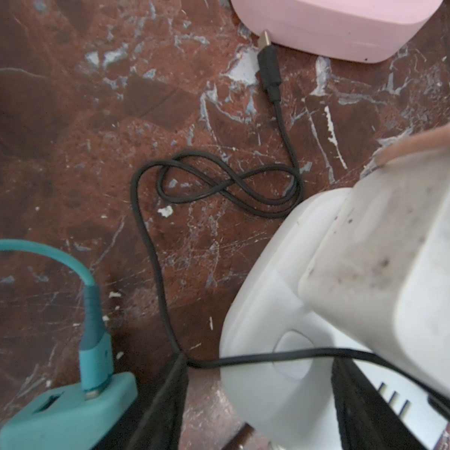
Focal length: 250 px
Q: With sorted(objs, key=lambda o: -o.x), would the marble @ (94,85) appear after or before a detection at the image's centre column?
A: after
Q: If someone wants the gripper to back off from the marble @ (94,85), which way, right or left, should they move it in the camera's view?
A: right
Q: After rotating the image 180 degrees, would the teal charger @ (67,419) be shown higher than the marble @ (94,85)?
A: yes
